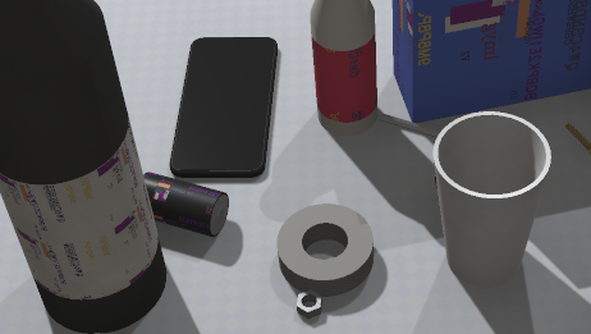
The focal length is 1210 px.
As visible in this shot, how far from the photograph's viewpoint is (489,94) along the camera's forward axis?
917 mm

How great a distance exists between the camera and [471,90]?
2.986 ft

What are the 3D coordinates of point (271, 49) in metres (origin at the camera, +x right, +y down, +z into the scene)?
(-0.019, -0.096, 0.980)

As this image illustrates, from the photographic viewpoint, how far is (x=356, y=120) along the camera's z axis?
35.86 inches

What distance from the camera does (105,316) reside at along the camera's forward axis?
0.805m

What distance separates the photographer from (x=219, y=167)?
0.899m

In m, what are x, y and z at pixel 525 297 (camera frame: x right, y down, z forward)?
(0.155, 0.088, 0.813)

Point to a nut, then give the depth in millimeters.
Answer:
(308, 297), 820 millimeters

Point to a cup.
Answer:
(489, 168)

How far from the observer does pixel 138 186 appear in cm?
75.8

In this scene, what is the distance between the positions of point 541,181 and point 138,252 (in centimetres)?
26.1

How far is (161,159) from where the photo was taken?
3.018 feet

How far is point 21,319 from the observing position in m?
0.831
